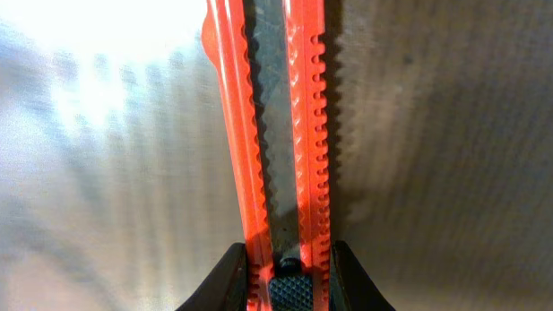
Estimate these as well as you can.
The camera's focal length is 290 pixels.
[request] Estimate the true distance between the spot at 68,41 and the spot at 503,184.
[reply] approx. 12.9 cm
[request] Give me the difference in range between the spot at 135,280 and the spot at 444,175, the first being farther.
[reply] approx. 3.0 cm
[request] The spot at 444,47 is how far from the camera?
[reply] approx. 7.1 cm
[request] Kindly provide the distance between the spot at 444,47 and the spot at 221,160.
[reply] approx. 6.7 cm
